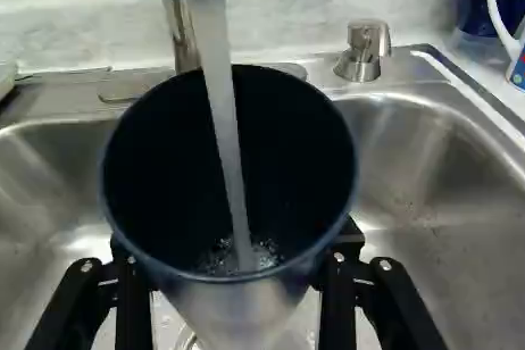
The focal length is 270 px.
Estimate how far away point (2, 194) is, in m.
0.295
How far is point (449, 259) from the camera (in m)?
0.273
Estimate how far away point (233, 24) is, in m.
0.362
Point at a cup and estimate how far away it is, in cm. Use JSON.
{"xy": [161, 177], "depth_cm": 13.5}
